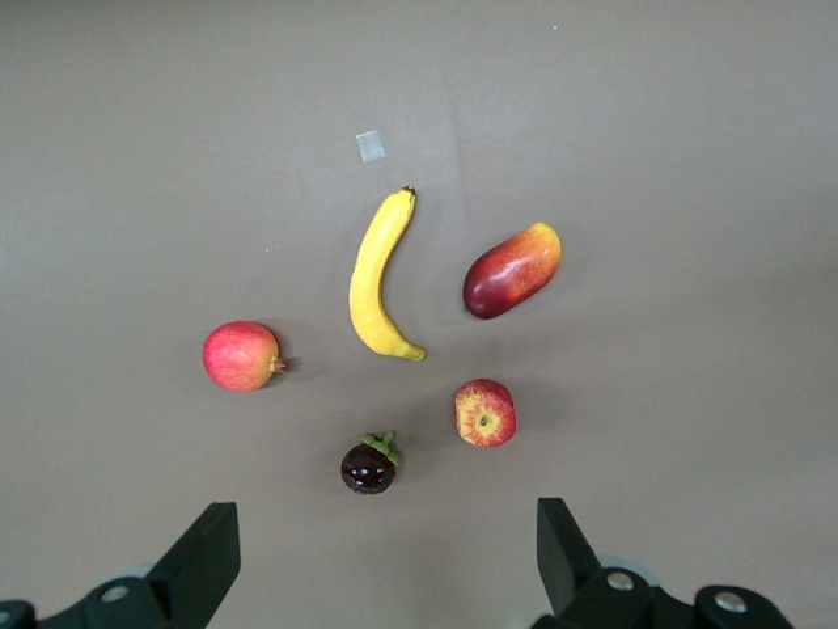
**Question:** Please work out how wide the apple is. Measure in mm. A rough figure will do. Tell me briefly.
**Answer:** 61 millimetres or so.

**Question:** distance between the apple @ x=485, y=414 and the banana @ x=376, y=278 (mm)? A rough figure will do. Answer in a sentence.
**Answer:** It comes to 183 millimetres.

